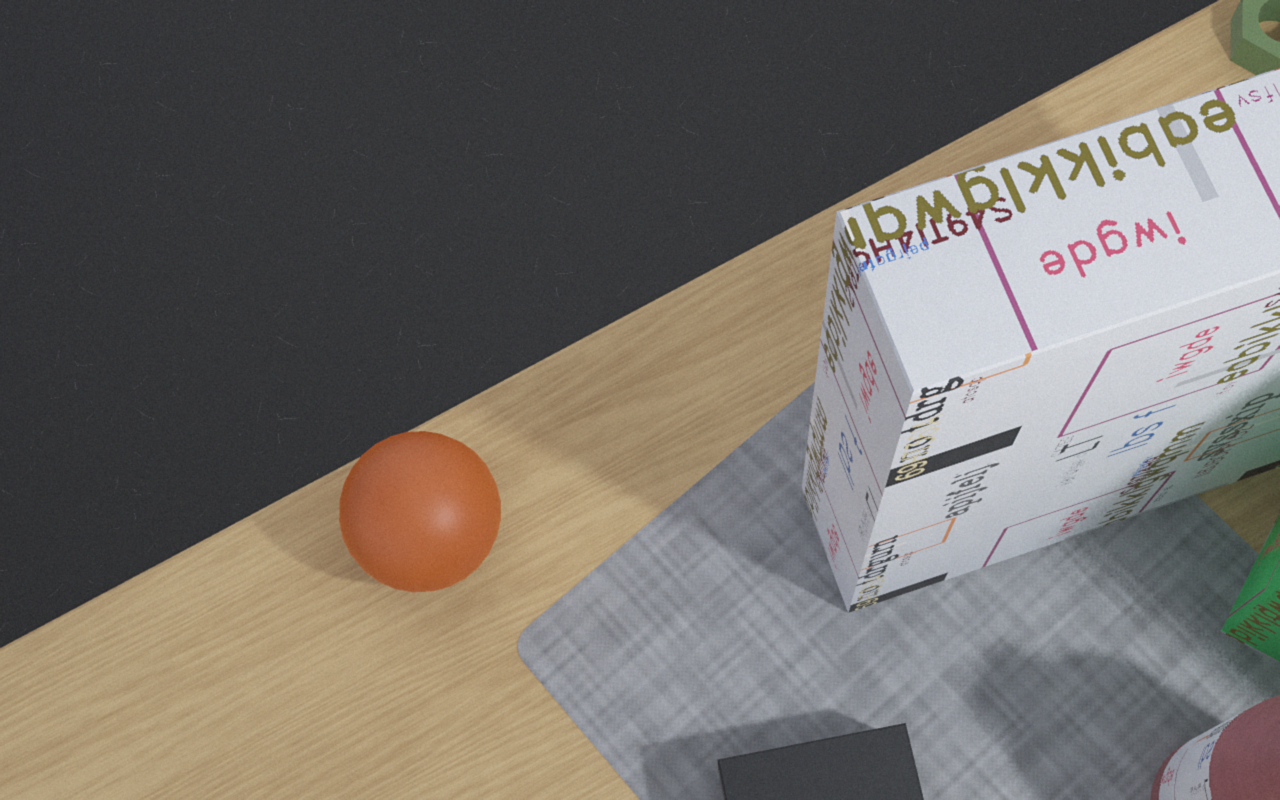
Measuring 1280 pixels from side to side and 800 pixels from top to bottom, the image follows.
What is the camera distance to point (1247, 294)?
0.453 meters

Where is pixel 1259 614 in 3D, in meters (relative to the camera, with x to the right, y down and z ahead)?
(0.240, 0.083, 0.643)

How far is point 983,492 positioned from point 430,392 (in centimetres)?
106.8

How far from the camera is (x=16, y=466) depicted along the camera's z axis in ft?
5.207

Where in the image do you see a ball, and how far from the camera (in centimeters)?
(419, 511), 65.4 centimeters

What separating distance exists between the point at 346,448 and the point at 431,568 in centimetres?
93.3

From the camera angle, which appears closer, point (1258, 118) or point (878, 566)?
point (1258, 118)

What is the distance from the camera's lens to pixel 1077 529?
688 millimetres

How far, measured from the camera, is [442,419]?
0.735 meters

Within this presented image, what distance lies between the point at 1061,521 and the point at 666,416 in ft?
0.577

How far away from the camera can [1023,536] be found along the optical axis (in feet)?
2.181

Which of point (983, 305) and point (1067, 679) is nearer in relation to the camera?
point (983, 305)

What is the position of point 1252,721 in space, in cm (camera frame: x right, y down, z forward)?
(20.9, 11.0, 56.6)

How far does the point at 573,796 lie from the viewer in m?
0.677

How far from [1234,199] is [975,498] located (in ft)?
0.520

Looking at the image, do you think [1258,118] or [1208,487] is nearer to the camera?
[1258,118]

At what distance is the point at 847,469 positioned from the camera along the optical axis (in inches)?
22.81

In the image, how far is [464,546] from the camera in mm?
664
